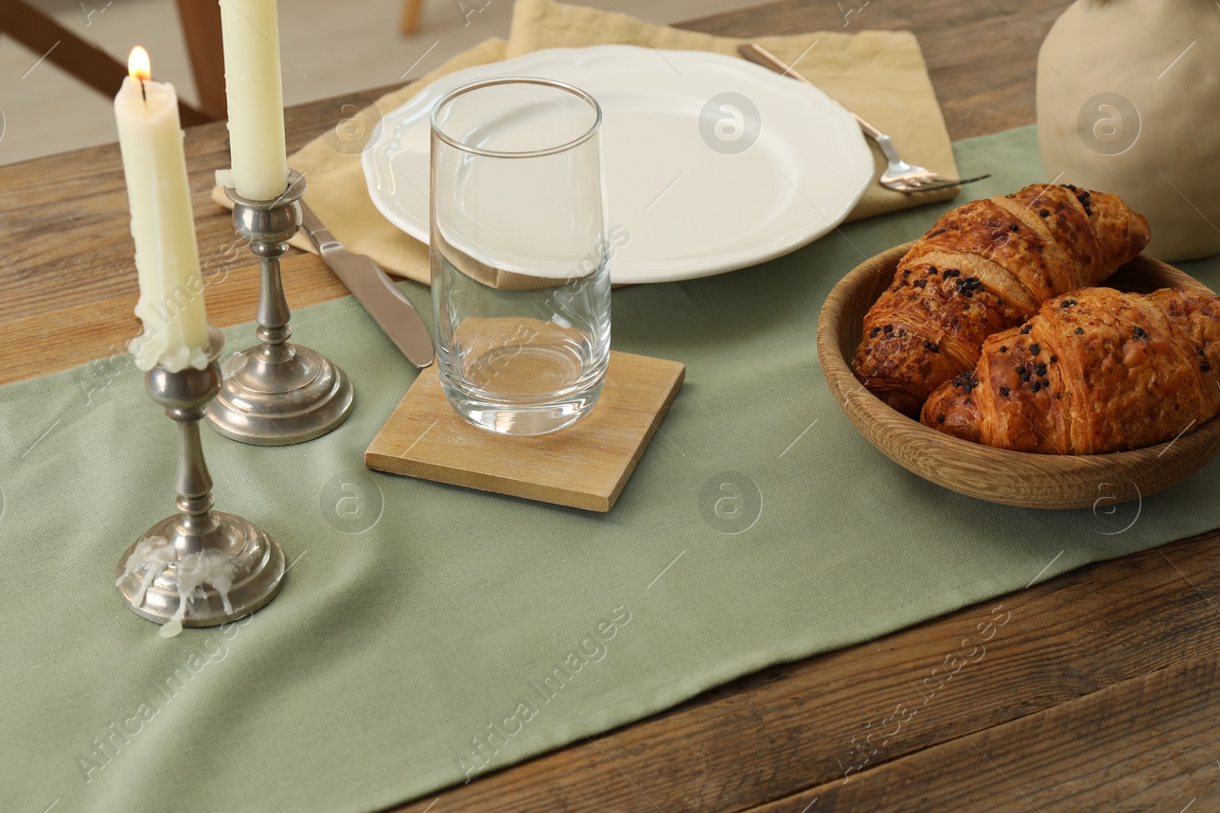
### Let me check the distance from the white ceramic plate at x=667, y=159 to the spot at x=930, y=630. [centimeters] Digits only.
37.6

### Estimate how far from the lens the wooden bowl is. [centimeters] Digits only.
88.0

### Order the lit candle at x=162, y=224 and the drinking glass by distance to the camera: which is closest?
lit candle

